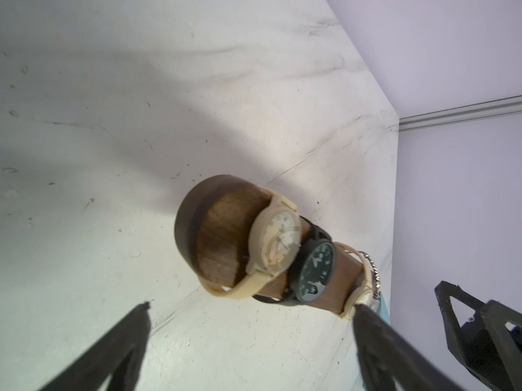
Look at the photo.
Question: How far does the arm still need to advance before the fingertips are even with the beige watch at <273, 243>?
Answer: Roughly 21 mm

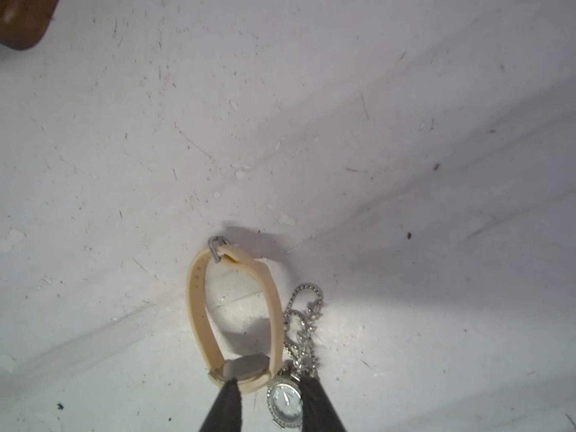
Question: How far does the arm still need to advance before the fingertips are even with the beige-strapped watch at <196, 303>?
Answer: Roughly 69 mm

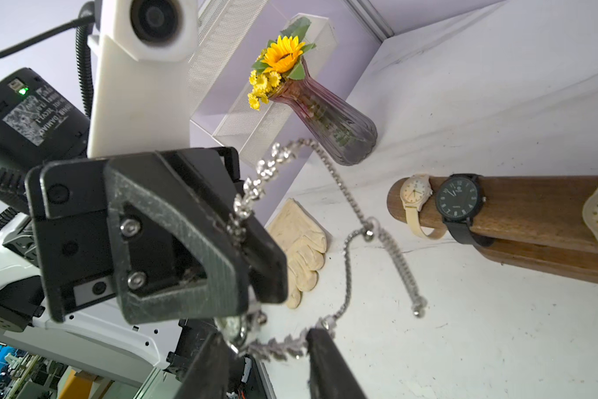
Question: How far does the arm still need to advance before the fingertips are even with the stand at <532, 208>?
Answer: Roughly 136 mm

